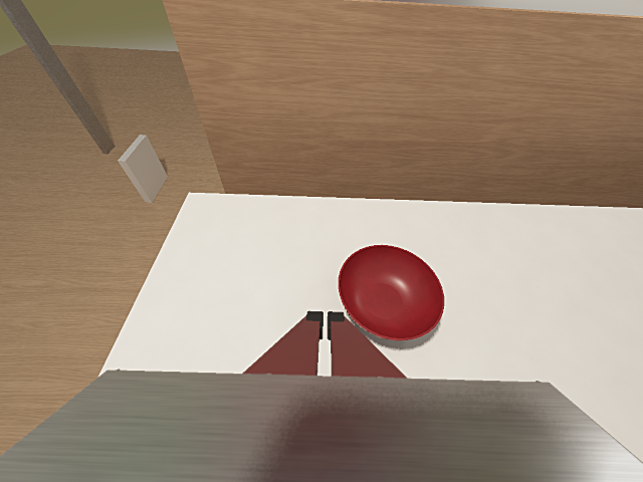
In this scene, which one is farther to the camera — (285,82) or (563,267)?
(285,82)

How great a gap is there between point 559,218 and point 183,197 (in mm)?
2105

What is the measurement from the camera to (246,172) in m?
0.865

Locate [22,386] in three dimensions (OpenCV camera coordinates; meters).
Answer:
(-1.330, 0.646, 1.138)

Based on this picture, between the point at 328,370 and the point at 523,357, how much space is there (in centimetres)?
32.9

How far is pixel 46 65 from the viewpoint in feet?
5.597

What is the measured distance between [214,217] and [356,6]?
1.793 ft

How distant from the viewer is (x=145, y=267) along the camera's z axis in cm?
154.0

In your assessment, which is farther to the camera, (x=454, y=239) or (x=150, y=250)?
(x=150, y=250)

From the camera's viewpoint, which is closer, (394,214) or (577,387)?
(577,387)

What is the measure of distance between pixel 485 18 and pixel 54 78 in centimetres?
259.2

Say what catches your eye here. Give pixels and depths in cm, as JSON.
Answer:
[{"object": "bowl", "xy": [391, 292], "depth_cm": 48.8}]

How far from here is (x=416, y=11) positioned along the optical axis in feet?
1.783

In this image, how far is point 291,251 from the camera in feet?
1.781

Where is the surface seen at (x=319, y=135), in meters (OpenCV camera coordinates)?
(-0.004, -0.315, 0.761)

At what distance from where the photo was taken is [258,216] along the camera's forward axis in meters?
0.602

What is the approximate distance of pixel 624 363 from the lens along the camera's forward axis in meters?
0.429

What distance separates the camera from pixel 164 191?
1.964 metres
